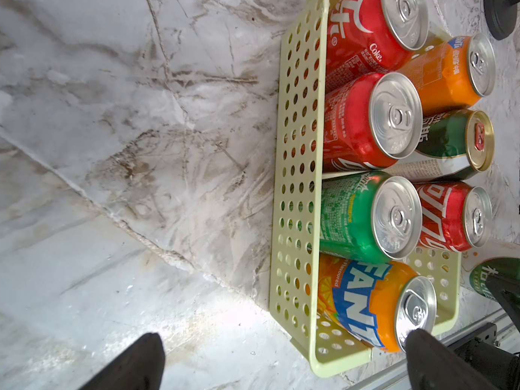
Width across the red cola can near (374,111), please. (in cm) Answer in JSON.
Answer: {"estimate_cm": 7.1}
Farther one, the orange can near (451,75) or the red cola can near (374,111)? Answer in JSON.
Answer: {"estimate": "orange can"}
